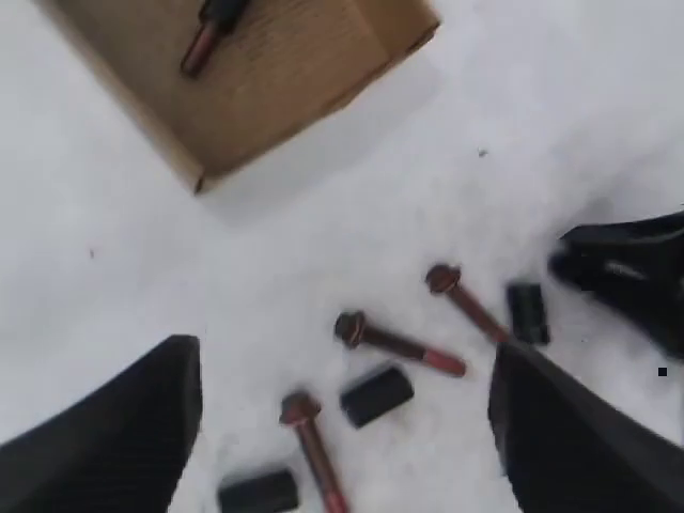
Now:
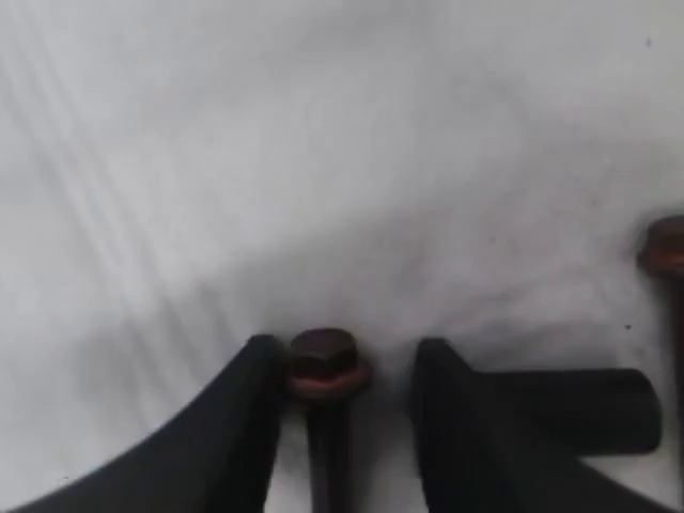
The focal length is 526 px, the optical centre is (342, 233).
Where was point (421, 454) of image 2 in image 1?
on the gripper
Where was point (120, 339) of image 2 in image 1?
out of view
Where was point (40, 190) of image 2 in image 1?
out of view
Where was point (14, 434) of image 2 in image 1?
out of view
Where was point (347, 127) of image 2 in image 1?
hidden
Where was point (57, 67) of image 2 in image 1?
out of view
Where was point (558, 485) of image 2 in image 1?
on the gripper
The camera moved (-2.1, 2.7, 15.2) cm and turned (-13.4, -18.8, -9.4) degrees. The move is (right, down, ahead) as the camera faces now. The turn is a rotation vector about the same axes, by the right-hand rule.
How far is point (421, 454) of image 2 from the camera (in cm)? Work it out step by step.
Same point in image 1: it moves with the camera, so can't triangulate
Depth by eye: about 11.0 cm
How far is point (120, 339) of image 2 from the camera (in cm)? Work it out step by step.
Same point in image 1: out of view, so can't triangulate
Depth by eye: about 11.8 cm
